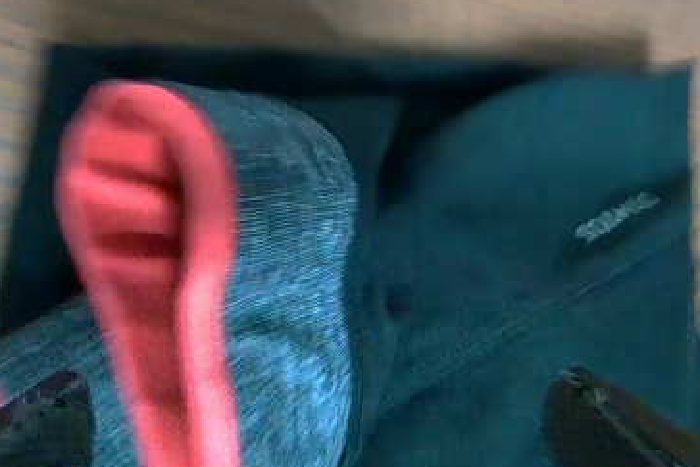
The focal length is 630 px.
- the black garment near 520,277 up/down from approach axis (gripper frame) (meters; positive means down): 0.064
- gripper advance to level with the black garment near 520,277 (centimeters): 12.5
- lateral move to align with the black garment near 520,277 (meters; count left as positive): -0.075
